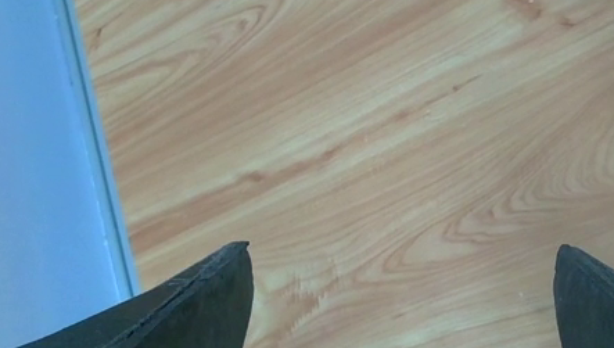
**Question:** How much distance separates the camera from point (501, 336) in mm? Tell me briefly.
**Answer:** Approximately 326 mm.

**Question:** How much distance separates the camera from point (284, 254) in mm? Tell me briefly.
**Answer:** Approximately 402 mm.

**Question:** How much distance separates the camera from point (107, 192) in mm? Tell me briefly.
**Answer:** Approximately 507 mm.

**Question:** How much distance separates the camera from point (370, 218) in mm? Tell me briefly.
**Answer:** Approximately 377 mm.

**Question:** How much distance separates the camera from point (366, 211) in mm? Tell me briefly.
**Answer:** Approximately 379 mm.

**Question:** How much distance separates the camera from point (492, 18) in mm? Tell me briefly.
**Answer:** Approximately 361 mm.

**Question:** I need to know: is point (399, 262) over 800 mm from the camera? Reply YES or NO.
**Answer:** NO

